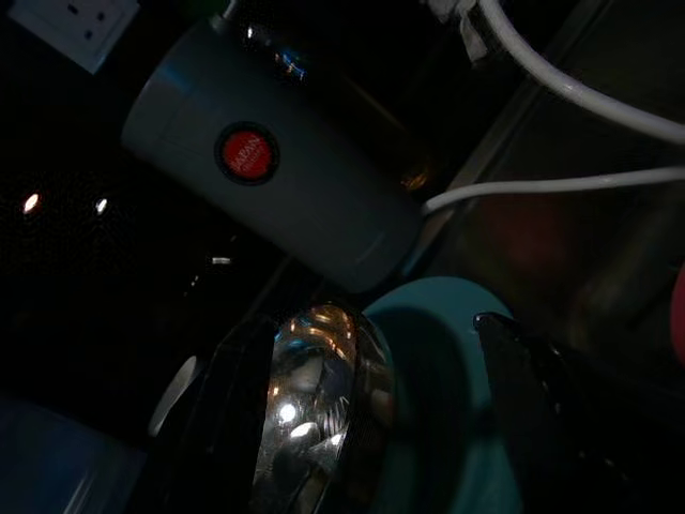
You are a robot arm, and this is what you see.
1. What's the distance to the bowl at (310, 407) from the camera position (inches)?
9.9 in
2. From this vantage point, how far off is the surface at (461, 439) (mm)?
200 mm
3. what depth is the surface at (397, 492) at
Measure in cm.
18.7 cm
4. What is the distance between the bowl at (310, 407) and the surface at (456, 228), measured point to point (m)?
0.215 m
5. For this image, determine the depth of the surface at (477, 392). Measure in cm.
20.4 cm
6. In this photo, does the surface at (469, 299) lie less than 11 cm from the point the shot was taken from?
no
